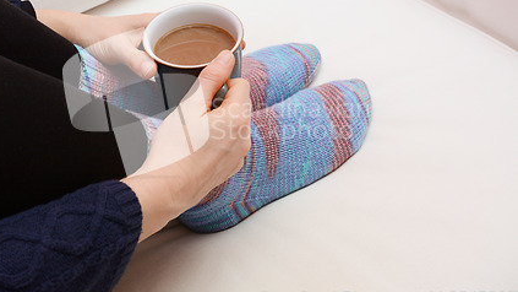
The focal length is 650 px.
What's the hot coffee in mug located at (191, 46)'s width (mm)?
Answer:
The hot coffee in mug located at (191, 46): about 85mm.
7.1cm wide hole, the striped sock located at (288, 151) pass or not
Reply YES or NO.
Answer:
NO
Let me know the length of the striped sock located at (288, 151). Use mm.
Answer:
241mm or so.
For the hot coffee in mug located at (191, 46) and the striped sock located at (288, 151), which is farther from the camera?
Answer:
The striped sock, by depth.
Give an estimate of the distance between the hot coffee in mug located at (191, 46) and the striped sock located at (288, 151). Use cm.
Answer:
I'd say 19.2cm.
